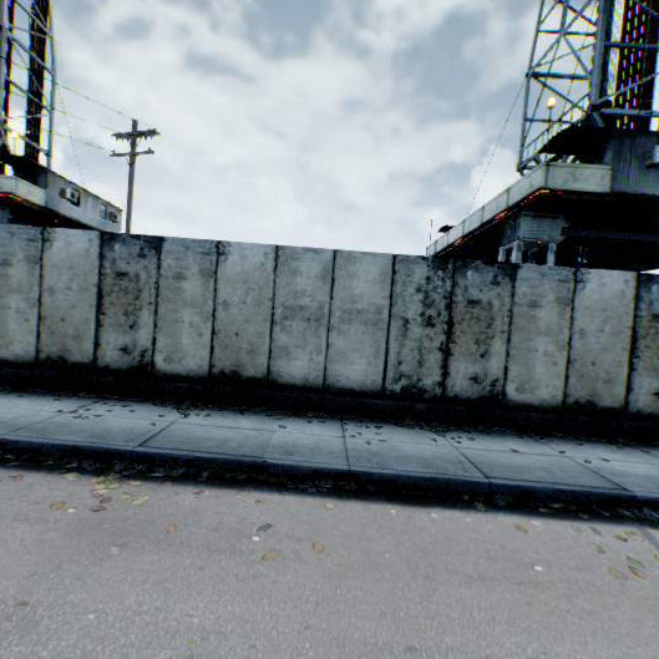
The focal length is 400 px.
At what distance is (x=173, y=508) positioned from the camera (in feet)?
13.7

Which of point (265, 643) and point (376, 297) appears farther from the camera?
point (376, 297)

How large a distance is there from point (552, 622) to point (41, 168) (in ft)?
77.8

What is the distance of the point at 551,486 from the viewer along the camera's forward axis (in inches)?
212

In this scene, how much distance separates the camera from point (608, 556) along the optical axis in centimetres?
412

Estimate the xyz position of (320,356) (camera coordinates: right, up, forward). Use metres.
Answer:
(-0.20, -0.57, 8.27)

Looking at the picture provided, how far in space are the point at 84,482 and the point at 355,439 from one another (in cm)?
397

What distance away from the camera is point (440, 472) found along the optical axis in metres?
5.50

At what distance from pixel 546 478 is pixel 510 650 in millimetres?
3420

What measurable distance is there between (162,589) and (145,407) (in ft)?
16.8

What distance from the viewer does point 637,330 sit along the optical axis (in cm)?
836

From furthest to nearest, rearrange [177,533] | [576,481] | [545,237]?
[545,237] → [576,481] → [177,533]

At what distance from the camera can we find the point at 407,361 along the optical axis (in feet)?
27.2

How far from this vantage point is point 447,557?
12.5 ft

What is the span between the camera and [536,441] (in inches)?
297

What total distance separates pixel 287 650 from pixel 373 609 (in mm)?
756

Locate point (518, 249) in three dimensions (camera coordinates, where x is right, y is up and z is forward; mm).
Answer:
(6142, 2588, 13285)

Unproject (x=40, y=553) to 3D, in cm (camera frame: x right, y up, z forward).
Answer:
(-243, -188, 322)

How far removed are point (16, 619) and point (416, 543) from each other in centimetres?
328

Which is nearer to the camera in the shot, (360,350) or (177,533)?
(177,533)

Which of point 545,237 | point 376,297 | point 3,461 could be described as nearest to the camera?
point 3,461

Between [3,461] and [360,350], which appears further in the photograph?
[360,350]

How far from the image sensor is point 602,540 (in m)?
4.45
